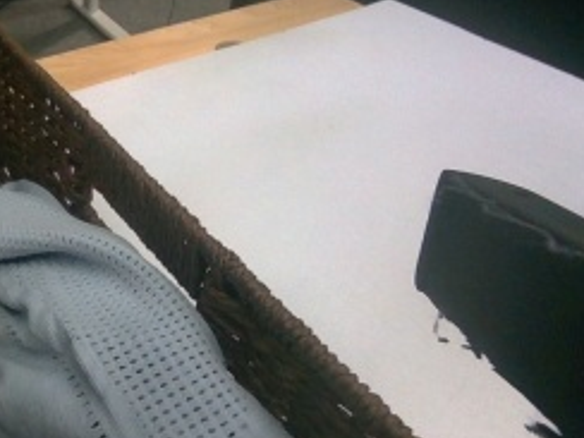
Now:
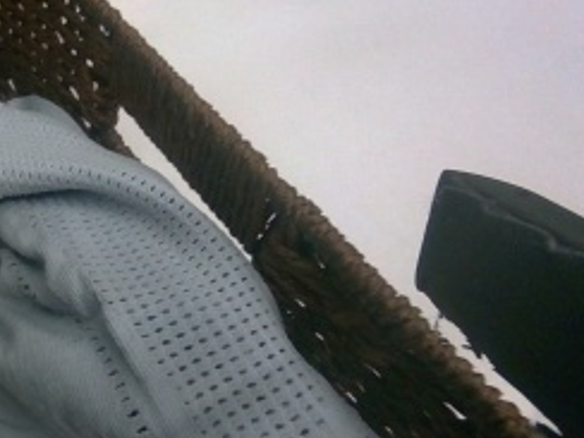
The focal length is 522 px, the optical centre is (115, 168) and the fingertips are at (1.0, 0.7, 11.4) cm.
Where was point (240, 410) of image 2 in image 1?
[180, 419]
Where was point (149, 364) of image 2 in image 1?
[108, 385]
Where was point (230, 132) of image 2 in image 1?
[171, 201]
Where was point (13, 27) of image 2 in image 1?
[7, 123]
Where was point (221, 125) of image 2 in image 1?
[164, 196]
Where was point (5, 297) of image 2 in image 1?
out of view
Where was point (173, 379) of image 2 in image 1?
[127, 396]
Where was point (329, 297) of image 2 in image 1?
[251, 328]
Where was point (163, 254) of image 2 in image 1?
[123, 300]
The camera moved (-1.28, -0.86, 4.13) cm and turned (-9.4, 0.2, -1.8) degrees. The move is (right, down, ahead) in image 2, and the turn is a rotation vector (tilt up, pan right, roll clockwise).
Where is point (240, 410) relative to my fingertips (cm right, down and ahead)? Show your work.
Same point in image 1: (180, 419)
Lens distortion: small
Corrected for the turn = (180, 419) rotated by (9.4, -0.2, 1.8) degrees = (168, 322)
Parallax in y = 322 - 410 = -88 px
Pixels from centre = 322 - 168 = 154 px
Depth = (focal length · move down - pixels from centre · move ahead) / parallax = (522 · (-0.86) - 154 · 4.13) / (-88) = (-448.92 - 636.02) / (-88) = -1084.94 / (-88) = 12.3 cm
Right of the camera = (x - centre x) · depth / focal length = (240 - 115) · 12.3 / 522 = 2.9 cm
Down from the camera = (y - centre y) · depth / focal length = (410 - 168) · 12.3 / 522 = 5.7 cm
Offset = (right, down, depth) - fingertips = (2.9, 5.7, 12.3) - (1.0, 0.7, 11.4) = (1.9, 5.0, 0.9) cm
Between the fingers? no
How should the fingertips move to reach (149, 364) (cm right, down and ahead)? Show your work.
Same point in image 1: (108, 385)
Lens distortion: small
Corrected for the turn = (108, 385) rotated by (9.4, -0.2, 1.8) degrees = (101, 290)
Parallax in y = 290 - 364 = -74 px
Pixels from centre = 290 - 168 = 122 px
Depth = (focal length · move down - pixels from centre · move ahead) / parallax = (522 · (-0.86) - 122 · 4.13) / (-74) = (-448.92 - 503.86) / (-74) = -952.78 / (-74) = 12.9 cm
Right of the camera = (x - centre x) · depth / focal length = (149 - 115) · 12.9 / 522 = 0.8 cm
Down from the camera = (y - centre y) · depth / focal length = (364 - 168) · 12.9 / 522 = 4.8 cm
Offset = (right, down, depth) - fingertips = (0.8, 4.8, 12.9) - (1.0, 0.7, 11.4) = (-0.2, 4.1, 1.5) cm
Between the fingers? no
